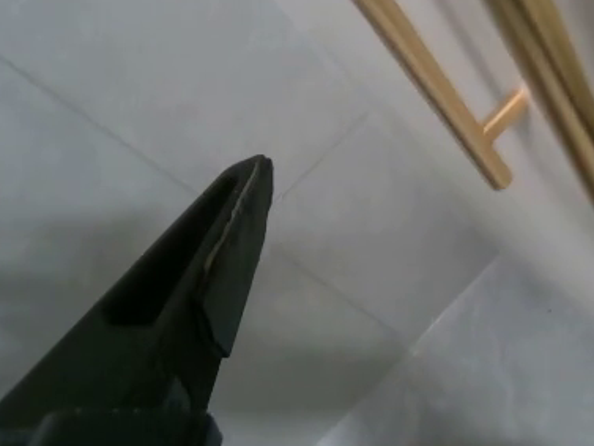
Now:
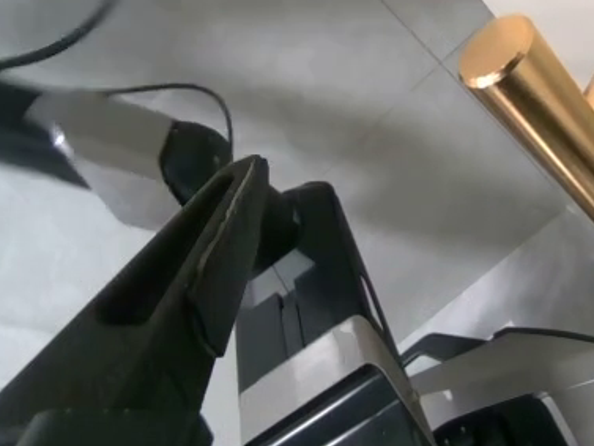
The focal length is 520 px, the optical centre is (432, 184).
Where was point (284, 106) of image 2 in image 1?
[21, 312]
